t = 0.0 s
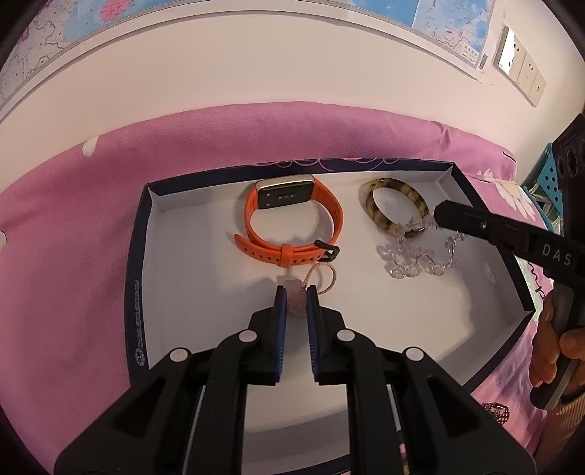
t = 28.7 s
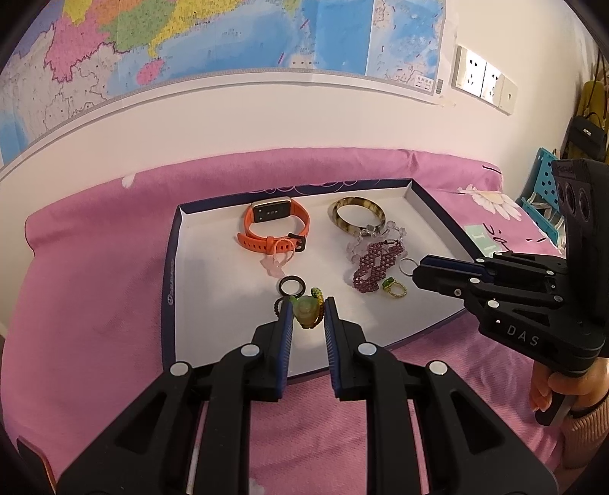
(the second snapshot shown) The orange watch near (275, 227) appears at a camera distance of 0.243 m.
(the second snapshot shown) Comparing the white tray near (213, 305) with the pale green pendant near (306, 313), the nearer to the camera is the pale green pendant.
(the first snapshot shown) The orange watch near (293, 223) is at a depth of 0.159 m.
